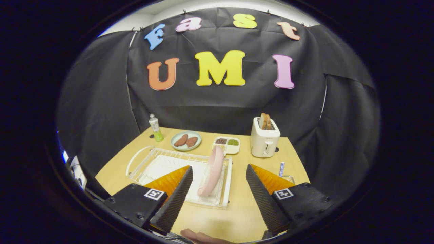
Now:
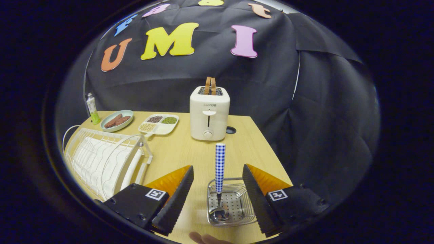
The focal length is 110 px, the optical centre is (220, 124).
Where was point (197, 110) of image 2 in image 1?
[260, 140]
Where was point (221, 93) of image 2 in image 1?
[273, 128]
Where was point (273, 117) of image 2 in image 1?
[303, 135]
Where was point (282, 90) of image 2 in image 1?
[311, 113]
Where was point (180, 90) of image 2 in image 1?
[235, 116]
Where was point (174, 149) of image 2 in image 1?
[243, 163]
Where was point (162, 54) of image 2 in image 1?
[217, 82]
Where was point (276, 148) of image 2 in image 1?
[304, 160]
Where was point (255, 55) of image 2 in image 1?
[292, 86]
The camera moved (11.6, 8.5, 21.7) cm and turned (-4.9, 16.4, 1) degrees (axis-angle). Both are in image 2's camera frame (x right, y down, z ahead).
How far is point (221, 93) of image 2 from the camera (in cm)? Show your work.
Match in image 1: (273, 128)
Lens distortion: too large to triangulate
Estimated depth ≈ 36.6 cm
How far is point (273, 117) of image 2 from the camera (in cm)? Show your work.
Match in image 1: (303, 135)
Lens distortion: too large to triangulate
Estimated depth ≈ 73.3 cm
